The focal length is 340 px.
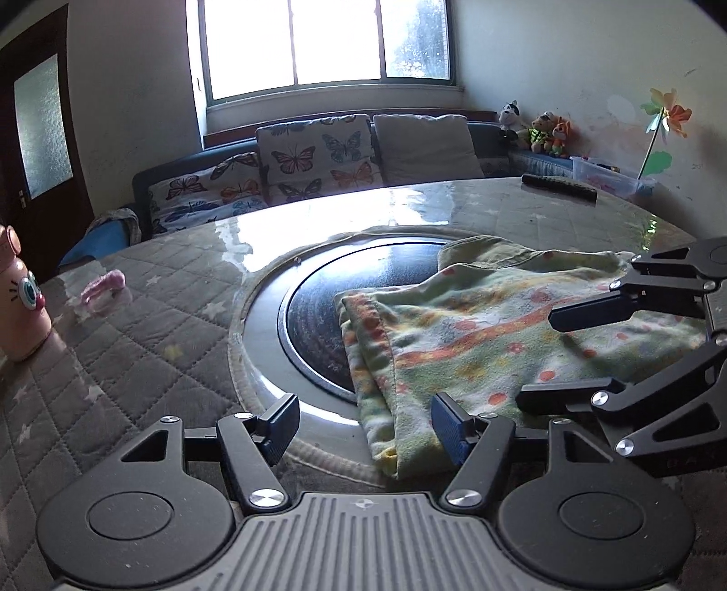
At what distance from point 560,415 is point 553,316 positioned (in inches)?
2.71

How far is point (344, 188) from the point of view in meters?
1.622

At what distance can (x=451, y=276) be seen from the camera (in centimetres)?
26.3

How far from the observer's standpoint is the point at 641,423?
94 millimetres

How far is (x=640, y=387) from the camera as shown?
0.097 metres

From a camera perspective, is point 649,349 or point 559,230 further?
point 559,230

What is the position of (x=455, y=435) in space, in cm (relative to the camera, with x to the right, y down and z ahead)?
(3.1, 4.0, 10.9)

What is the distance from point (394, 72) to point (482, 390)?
2.938 metres

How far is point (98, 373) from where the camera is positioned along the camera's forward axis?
215 mm

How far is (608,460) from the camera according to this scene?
0.208 ft

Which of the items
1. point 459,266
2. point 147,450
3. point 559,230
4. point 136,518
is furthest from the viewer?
point 559,230

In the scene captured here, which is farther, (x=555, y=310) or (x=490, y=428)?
(x=555, y=310)

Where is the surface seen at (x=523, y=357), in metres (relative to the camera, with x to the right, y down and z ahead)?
(0.093, 0.022, 0.185)

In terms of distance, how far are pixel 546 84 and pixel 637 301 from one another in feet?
7.532

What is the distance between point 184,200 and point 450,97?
2.295 metres

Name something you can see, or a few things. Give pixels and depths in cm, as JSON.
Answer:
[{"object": "quilted table", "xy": [150, 346], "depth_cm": 24.1}, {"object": "flowered fleece garment", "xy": [459, 337], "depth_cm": 20.6}]

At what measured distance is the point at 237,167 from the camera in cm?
149.0

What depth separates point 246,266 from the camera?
1.123 ft
